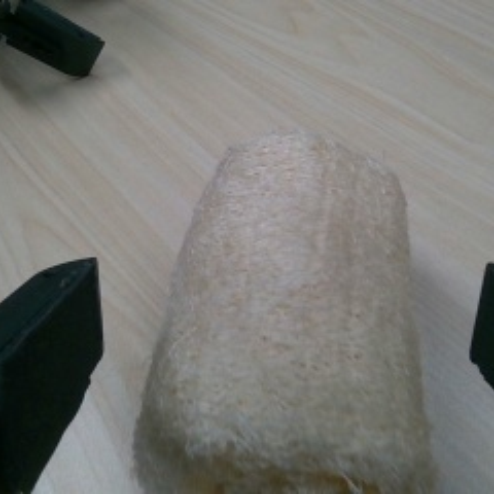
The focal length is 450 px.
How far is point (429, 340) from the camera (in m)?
0.141
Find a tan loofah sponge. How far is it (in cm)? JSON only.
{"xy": [283, 412], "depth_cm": 7.8}
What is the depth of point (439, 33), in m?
0.225
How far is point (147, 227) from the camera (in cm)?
17.7
